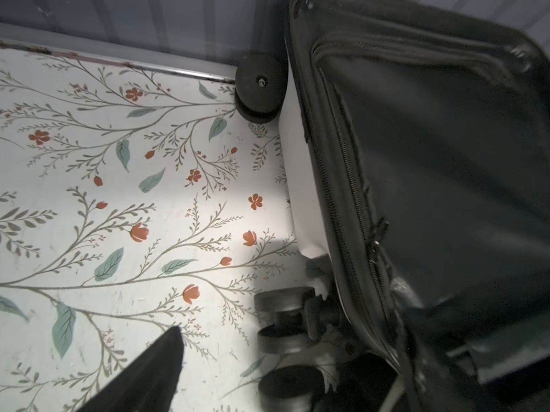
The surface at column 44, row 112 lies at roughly 0.24 m from the camera.
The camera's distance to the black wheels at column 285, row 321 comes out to 0.20 m.
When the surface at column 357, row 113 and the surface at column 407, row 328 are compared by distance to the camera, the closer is the surface at column 407, row 328.
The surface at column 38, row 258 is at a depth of 0.21 m.
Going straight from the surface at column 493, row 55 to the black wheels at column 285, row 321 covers 0.39 m.
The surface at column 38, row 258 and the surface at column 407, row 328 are 0.30 m apart.
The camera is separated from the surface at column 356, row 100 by 0.19 m.
